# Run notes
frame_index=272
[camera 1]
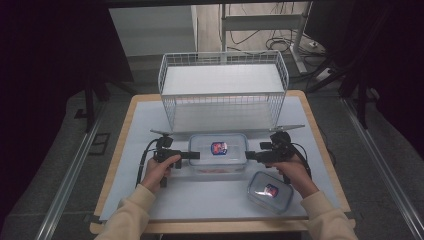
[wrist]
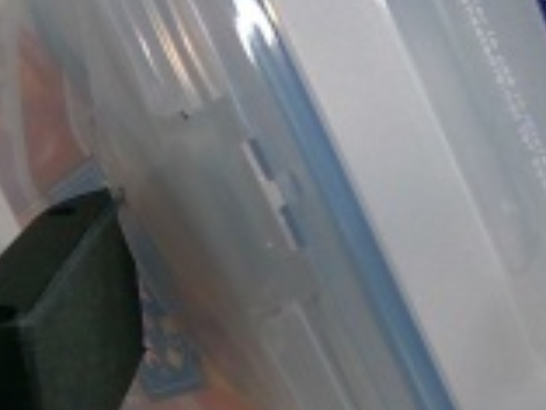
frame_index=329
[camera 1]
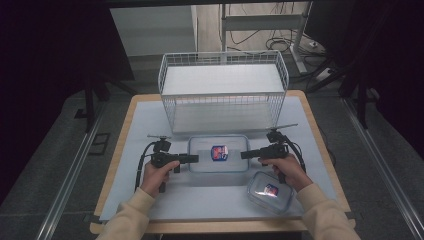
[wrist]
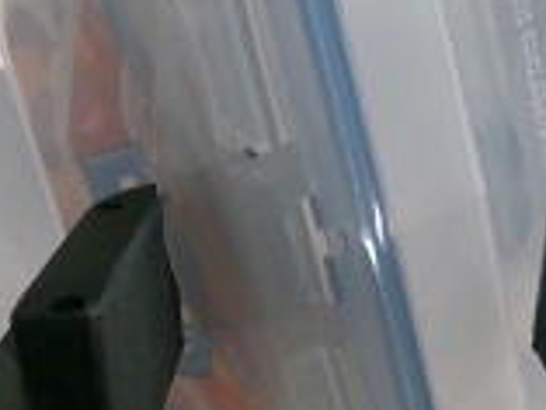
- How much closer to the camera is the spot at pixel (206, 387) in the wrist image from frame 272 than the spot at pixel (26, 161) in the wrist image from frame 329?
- 2.2 in
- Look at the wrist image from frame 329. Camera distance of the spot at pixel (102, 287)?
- about 3.2 in
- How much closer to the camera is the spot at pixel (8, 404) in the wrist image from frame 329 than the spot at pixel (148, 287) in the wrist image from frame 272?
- 1.0 in
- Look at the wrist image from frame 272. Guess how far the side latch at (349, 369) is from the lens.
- about 2.9 in
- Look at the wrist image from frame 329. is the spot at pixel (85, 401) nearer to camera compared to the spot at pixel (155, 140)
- yes
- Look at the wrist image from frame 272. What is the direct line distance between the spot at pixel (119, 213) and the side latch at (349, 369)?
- about 1.4 in
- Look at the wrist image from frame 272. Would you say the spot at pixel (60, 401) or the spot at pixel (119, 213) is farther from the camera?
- the spot at pixel (119, 213)
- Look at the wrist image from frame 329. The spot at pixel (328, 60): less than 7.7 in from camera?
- yes
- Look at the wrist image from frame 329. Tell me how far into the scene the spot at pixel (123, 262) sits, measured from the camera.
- about 3.5 in
